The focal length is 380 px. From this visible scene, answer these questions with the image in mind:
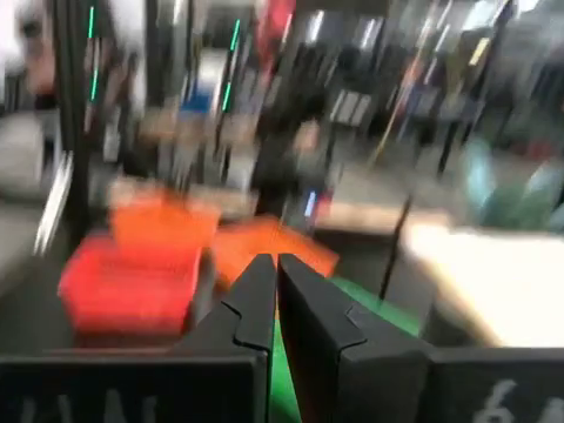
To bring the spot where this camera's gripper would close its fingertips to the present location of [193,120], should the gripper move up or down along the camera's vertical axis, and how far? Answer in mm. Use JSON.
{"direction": "up", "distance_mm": 397}

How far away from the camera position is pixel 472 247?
39.9 centimetres

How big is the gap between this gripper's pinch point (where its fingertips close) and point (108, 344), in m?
0.357

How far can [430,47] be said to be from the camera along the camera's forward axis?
3.412 meters

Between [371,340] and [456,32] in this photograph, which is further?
[456,32]

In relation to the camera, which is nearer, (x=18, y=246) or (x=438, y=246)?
(x=438, y=246)

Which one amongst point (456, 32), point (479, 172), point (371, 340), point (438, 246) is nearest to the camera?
point (371, 340)

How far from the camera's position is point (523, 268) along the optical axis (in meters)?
0.372

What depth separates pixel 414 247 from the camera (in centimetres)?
39.7

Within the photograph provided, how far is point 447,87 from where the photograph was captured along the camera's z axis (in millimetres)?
3562

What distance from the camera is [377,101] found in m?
3.523

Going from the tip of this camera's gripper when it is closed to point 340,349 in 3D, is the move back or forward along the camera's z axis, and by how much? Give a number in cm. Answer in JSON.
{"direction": "back", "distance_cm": 4.7}

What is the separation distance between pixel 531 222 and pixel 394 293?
189mm

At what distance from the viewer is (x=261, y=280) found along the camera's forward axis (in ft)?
0.288

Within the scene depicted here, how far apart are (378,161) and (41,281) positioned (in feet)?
11.565

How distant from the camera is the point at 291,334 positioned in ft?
0.290

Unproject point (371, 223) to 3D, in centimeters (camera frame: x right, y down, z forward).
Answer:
(16.2, 2.2, 72.3)

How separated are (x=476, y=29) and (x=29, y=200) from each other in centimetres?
378.8

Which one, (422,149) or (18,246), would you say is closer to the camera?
(18,246)

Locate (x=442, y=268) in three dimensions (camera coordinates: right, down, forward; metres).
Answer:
(0.141, 0.050, 0.355)

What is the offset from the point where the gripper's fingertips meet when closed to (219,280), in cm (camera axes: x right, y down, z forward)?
(-8.8, 7.6, 41.9)

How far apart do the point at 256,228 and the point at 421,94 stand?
340.2 centimetres

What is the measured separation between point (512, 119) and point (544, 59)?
538 mm

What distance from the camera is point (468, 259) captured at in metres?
0.376

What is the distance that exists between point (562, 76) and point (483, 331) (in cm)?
421.4

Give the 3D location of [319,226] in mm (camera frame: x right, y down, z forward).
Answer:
(64, 26, 697)

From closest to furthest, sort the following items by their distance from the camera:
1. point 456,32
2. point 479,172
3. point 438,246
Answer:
point 438,246 → point 479,172 → point 456,32
